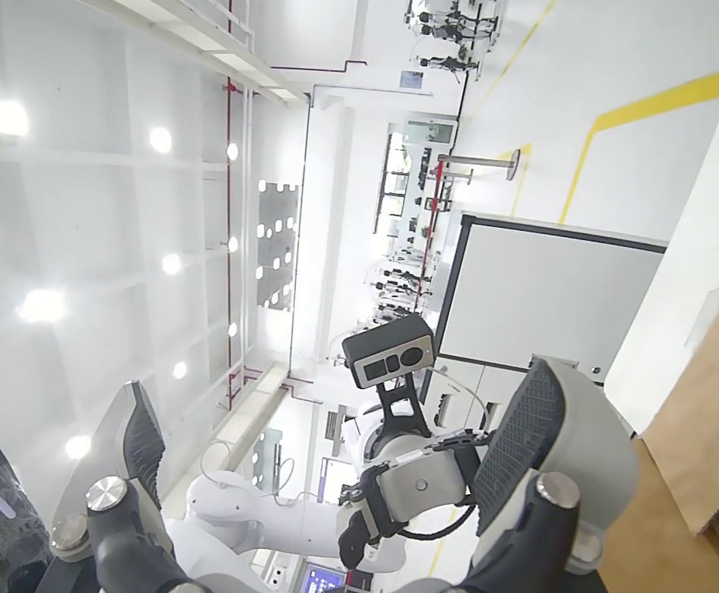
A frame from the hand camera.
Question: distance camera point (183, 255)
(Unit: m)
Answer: 4.790 m

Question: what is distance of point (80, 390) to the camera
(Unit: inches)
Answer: 138.1 in

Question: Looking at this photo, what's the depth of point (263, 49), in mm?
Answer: 5502 mm

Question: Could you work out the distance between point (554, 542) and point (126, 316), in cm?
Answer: 479.4 cm

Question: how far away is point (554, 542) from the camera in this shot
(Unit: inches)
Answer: 2.4 in

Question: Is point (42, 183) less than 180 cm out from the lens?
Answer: No

